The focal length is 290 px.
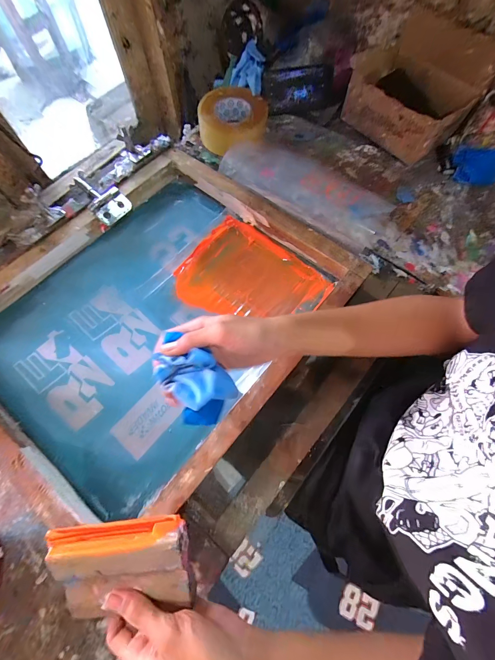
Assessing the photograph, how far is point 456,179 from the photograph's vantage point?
57.5 cm

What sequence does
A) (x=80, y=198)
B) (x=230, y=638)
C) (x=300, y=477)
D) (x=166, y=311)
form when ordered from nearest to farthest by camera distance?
(x=230, y=638)
(x=300, y=477)
(x=166, y=311)
(x=80, y=198)

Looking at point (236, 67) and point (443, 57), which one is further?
point (236, 67)

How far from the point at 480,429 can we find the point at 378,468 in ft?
0.490

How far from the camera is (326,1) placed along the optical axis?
62.0 cm

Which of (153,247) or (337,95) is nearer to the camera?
(153,247)

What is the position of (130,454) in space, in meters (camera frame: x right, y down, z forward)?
(-0.164, 0.173, 0.410)

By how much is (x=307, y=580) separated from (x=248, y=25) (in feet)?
4.601

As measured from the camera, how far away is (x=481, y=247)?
1.713 feet

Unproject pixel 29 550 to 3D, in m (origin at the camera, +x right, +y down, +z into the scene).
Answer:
(-0.275, 0.279, 0.371)

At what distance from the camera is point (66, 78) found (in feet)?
4.818

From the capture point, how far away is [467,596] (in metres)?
0.189

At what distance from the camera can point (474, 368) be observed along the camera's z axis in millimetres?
305

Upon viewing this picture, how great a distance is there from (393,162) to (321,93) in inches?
8.52

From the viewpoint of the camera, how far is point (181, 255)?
20.54 inches

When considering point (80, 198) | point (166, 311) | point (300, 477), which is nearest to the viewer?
point (300, 477)

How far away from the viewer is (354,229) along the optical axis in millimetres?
543

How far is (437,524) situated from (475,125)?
68.3cm

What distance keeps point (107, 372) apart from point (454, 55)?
0.792 metres

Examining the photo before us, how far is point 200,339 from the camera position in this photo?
0.306 metres

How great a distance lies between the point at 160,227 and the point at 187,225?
0.052m

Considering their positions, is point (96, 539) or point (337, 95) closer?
point (96, 539)

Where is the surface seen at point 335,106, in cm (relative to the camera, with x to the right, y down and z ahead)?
(19.0, -48.3, 63.6)
